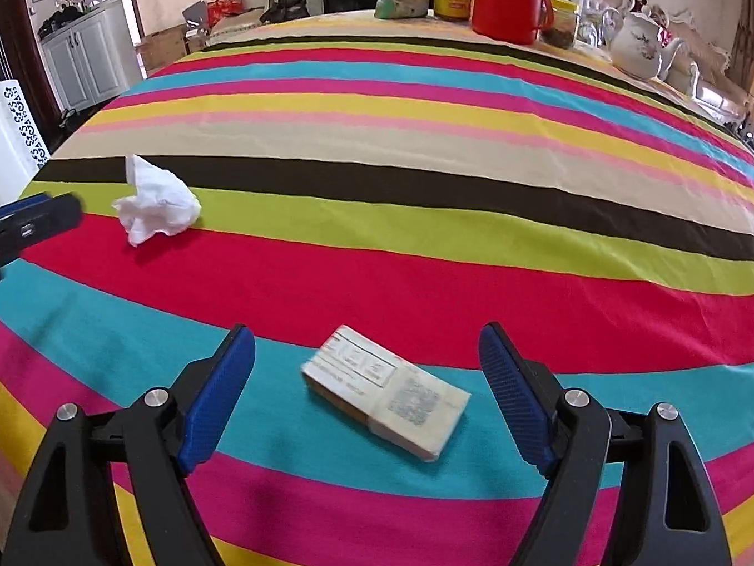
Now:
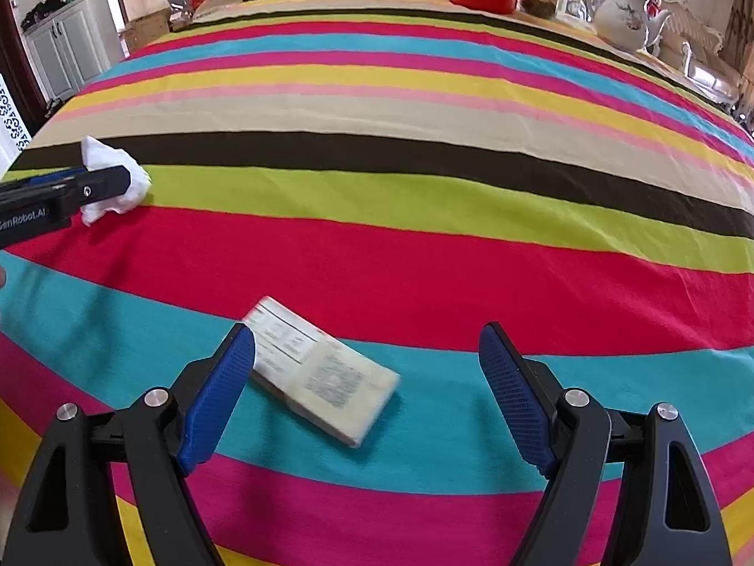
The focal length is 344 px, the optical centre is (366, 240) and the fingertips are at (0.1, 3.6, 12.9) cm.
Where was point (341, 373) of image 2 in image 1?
[420, 395]
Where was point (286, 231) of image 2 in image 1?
[345, 261]
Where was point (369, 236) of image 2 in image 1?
[428, 268]
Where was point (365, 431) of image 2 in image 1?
[440, 446]
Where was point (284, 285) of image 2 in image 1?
[348, 313]
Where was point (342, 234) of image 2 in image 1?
[401, 265]
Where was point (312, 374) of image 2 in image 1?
[393, 396]
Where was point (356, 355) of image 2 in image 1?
[432, 378]
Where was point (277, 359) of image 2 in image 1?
[359, 384]
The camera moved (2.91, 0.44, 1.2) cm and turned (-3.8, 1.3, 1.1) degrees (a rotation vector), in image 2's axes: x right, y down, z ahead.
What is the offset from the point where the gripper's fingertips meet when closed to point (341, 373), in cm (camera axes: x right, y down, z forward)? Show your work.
Same point in image 1: (420, 395)
Lens distortion: too large to triangulate
Estimated depth: about 12.2 cm
Right of the camera: about -0.9 cm
Down from the camera: about 5.0 cm
Offset = (right, down, depth) - fingertips = (-0.9, 5.0, 12.2) - (0.1, 3.6, 12.9) = (-1.0, 1.4, -0.7) cm
Between the fingers? maybe
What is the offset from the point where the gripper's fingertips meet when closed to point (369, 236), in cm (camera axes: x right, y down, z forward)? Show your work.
Same point in image 1: (428, 268)
Lens distortion: small
With the camera's turn undone = (428, 268) rotated by (3.8, -1.3, -1.1) degrees = (420, 244)
Disparity in x = 420 - 369 = 51 px
Pixels from centre = 420 - 366 = 54 px
Depth = (focal length * move right - pixels from centre * move ahead) / disparity = (344 * 2.91 - 54 * 1.2) / 51 = (1001.04 - 64.8) / 51 = 936.24 / 51 = 18.4 cm
Right of the camera = (x - centre x) * depth / focal length = (369 - 366) * 18.4 / 344 = 0.2 cm
Down from the camera = (y - centre y) * depth / focal length = (236 - 240) * 18.4 / 344 = -0.2 cm
Offset = (right, down, depth) - fingertips = (0.2, -0.2, 18.4) - (0.1, 3.6, 12.9) = (0.1, -3.8, 5.5) cm
Between the fingers? no
